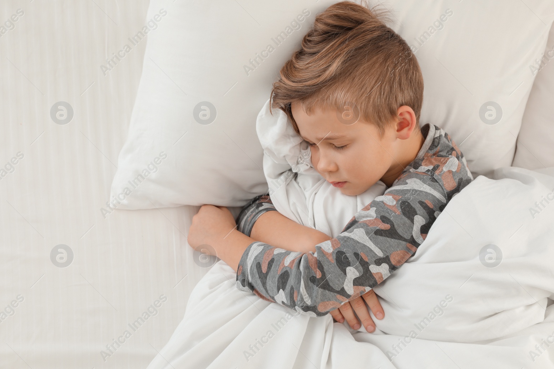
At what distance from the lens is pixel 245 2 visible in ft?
2.79

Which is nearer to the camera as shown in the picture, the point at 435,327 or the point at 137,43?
the point at 435,327

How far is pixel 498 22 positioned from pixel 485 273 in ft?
1.83

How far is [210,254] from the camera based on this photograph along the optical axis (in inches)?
37.6

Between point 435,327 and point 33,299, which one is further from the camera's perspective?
point 33,299

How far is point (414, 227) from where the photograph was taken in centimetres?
76

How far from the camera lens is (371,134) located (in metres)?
0.80

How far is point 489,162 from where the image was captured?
99 centimetres

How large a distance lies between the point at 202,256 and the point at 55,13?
2.43 ft

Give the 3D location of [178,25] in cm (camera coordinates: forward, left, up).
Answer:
(88, 21, 34)

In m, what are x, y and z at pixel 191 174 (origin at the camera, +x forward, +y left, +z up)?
(0.94, 0.19, 0.02)

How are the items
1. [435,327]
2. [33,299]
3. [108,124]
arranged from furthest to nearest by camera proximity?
[108,124]
[33,299]
[435,327]

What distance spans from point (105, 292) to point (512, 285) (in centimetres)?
76

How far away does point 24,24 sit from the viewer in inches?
41.6

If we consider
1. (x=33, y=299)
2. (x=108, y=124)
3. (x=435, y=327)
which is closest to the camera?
(x=435, y=327)

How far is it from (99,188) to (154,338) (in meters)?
0.37

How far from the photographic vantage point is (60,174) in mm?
955

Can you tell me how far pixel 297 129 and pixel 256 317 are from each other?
399 mm

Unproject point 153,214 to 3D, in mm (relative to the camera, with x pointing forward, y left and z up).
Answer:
(971, 290, -70)

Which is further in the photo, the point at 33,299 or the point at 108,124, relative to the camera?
the point at 108,124

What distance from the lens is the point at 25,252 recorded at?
2.85ft

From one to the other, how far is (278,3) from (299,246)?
19.8 inches

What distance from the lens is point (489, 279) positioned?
671 millimetres
